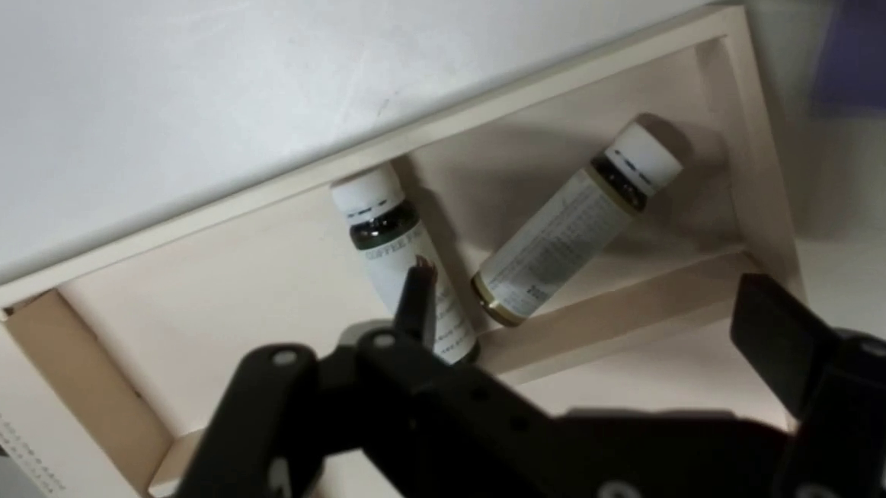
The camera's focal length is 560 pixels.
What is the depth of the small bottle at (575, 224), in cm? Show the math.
Actual size ≈ 7.9 cm
Edges: (486, 311), (660, 143)
Apparent size = √((660 − 486)² + (311 − 143)²) = 242 px
Depth = focal length × actual size ÷ apparent size = 560 × 7.9 ÷ 242 = 18.3 cm
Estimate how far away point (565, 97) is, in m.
0.18
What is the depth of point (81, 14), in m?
0.18
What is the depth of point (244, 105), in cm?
18.7
